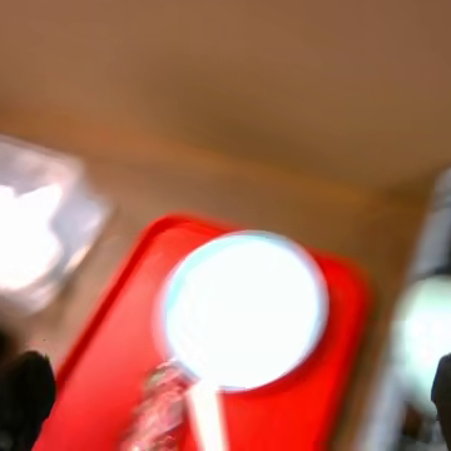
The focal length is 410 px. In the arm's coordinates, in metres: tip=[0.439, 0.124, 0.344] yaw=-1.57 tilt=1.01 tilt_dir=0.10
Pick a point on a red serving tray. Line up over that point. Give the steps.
Red serving tray: pixel (283, 414)
Spot straight below the gripper: below the picture
Offset right in the picture ~ -0.012 m
Offset up in the picture ~ 0.040 m
Picture right, in the arm's axes = (cos(yaw), sin(yaw)) = (cos(-1.57), sin(-1.57)) = (0.001, -1.000)
Picture up, in the arm's axes = (-sin(yaw), cos(yaw)) = (1.000, 0.001)
Move = offset right * picture right + offset up * picture up = -0.012 * (0.001, -1.000) + 0.040 * (1.000, 0.001) = (0.040, 0.012) m
New position = tip + move = (0.439, 0.124) + (0.040, 0.012) = (0.479, 0.136) m
Length of the move = sqrt(0.040**2 + 0.012**2) = 0.042 m
Lined up already (within 0.02 m)? 0.042 >= 0.02, so no
